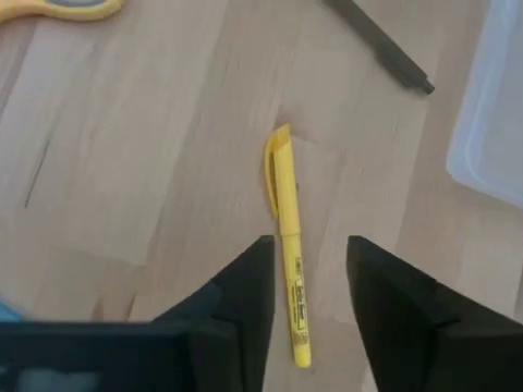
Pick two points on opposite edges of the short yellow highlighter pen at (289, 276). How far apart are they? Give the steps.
Real span ≈ 13.6 cm
Opposite edges: (275, 130), (299, 367)
Apparent span = √((299 - 275)² + (367 - 130)²) = 238 px
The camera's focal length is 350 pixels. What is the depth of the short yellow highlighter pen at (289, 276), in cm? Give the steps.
Depth = focal length × real span / apparent span = 350 × 13.6 / 238 = 20.0 cm
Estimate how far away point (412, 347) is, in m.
0.066
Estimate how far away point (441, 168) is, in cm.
23.1
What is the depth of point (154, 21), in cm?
20.3
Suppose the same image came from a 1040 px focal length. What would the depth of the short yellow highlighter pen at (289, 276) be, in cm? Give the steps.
Depth = focal length × real span / apparent span = 1040 × 13.6 / 238 = 59.4 cm
